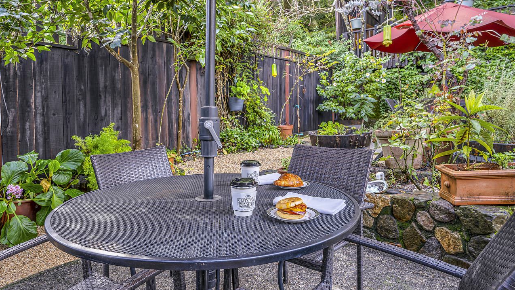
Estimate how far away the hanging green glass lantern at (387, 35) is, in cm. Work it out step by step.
Edges: (387, 24), (387, 46)
True span ~ 23.7 cm
Apparent span = 46 - 24 = 22 px
Focal length ~ 350 px
Distance from the camera = focal length * true span / apparent span = 350 * 23.7 / 22 = 377.0 cm
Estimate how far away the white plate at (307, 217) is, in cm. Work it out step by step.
Edges: (266, 213), (319, 214)
True span ~ 16.9 cm
Apparent span = sqrt((319 - 266)**2 + (214 - 213)**2) = 53 px
Distance from the camera = focal length * true span / apparent span = 350 * 16.9 / 53 = 111.6 cm
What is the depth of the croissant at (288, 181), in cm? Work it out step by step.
Edges: (273, 181), (303, 182)
True span ~ 12.8 cm
Apparent span = sqrt((303 - 273)**2 + (182 - 181)**2) = 30 px
Distance from the camera = focal length * true span / apparent span = 350 * 12.8 / 30 = 149.3 cm
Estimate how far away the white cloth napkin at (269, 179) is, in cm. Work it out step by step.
Edges: (258, 179), (281, 175)
True span ~ 10.9 cm
Apparent span = sqrt((281 - 258)**2 + (179 - 175)**2) = 23 px
Distance from the camera = focal length * true span / apparent span = 350 * 10.9 / 23 = 165.9 cm
